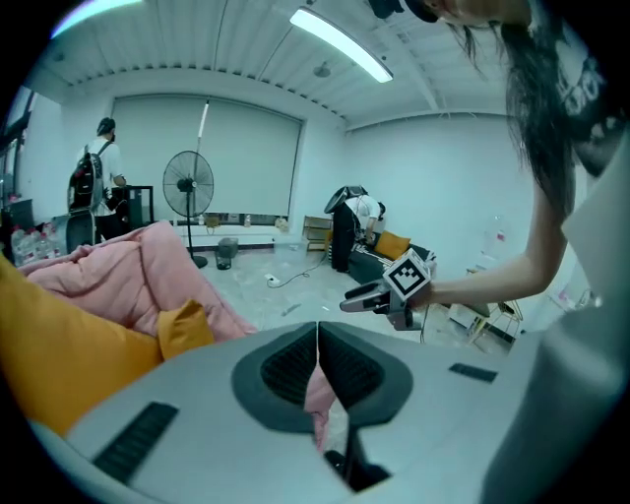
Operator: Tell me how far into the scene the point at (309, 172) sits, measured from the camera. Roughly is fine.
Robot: Roughly 2.6 meters
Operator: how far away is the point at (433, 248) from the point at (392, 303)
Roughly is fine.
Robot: Roughly 2.1 meters
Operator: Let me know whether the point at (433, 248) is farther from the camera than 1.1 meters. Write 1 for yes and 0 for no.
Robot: 1
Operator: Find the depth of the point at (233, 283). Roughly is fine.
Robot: Roughly 1.5 meters
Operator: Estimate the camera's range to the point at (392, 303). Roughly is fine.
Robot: Roughly 0.3 meters
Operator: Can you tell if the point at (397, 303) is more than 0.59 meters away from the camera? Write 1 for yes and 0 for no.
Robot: 0
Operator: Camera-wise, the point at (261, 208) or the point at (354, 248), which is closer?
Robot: The point at (354, 248)
